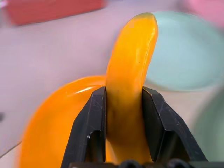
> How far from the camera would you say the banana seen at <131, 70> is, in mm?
80 mm
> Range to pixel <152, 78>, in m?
0.22 m
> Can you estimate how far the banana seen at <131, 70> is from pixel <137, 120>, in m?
0.03 m
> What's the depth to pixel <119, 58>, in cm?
8 cm
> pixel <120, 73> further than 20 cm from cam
no
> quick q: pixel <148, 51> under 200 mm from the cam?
yes
